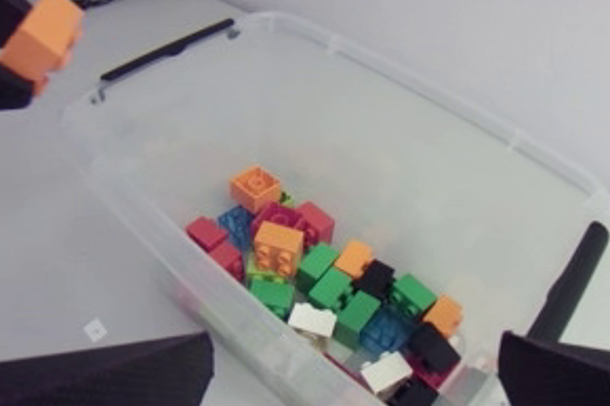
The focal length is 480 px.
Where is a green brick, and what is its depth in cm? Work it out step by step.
Pixel: (364, 306)
Edges: (342, 341), (368, 295)
Size in the image = √((368 - 342)² + (341 - 295)²) = 53 px
Actual size ≈ 3.9 cm
Distance from the camera = focal length · actual size / size in the image = 480 · 3.9 / 53 = 35.3 cm
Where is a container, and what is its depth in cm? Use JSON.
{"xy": [472, 207], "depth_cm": 30.5}
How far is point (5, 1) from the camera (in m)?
0.136
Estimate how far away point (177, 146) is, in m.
0.330
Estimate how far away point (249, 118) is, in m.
0.373
